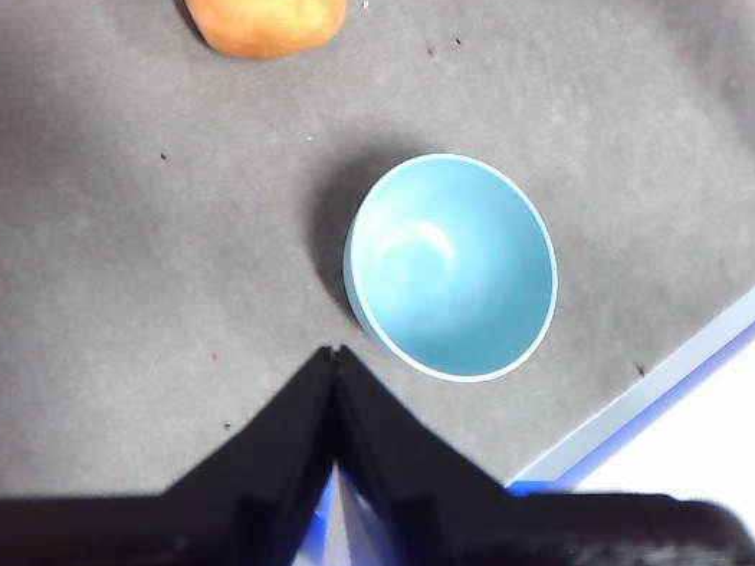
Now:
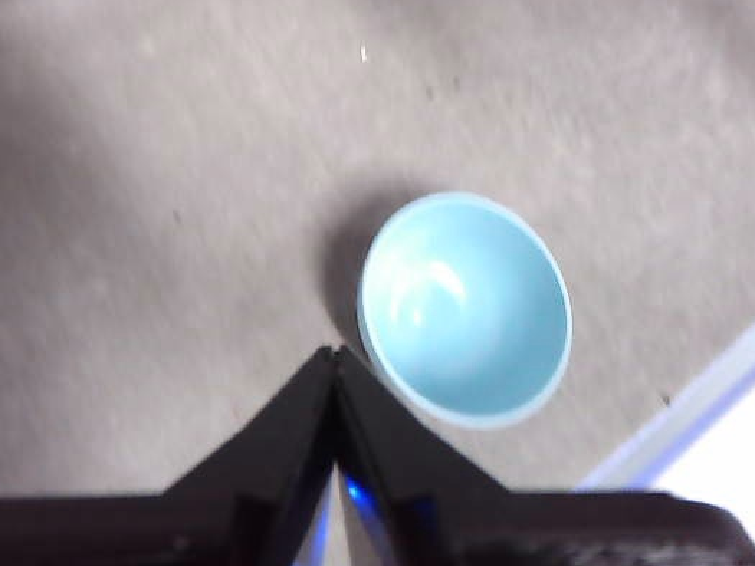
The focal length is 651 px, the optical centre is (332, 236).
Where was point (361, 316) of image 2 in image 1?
[348, 271]
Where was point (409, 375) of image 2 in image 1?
[392, 330]
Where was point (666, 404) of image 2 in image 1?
[640, 374]
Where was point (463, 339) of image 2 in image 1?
[447, 300]
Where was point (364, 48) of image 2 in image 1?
out of view
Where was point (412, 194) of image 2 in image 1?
[405, 152]
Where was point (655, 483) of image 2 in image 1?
[624, 452]
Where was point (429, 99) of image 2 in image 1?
[428, 56]
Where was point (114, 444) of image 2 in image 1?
[89, 381]
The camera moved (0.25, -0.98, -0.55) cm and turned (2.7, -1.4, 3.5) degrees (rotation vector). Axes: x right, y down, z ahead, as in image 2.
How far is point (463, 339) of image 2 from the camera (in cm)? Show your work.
Same point in image 1: (447, 300)
Lens distortion: small
With the camera's turn undone = (447, 300) rotated by (-2.7, 1.4, -3.5) degrees = (469, 324)
Parallax in y = 324 - 339 = -15 px
Pixels from centre = 324 - 236 = 88 px
Depth = (focal length × move down - pixels from centre × move ahead) / parallax = (651 × (-0.98) - 88 × (-0.55)) / (-15) = (-637.98 - (-48.4)) / (-15) = -589.58 / (-15) = 39.3 cm
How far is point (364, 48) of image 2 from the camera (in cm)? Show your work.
Same point in image 1: out of view, so can't triangulate
Depth by eye ≈ 43.9 cm
